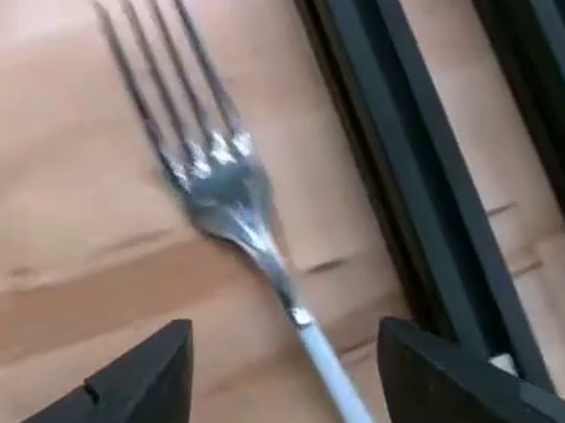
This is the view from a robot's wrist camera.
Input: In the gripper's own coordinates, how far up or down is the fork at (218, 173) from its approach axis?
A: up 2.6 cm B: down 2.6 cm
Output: A
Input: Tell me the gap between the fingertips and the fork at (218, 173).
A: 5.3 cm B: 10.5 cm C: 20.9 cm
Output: A
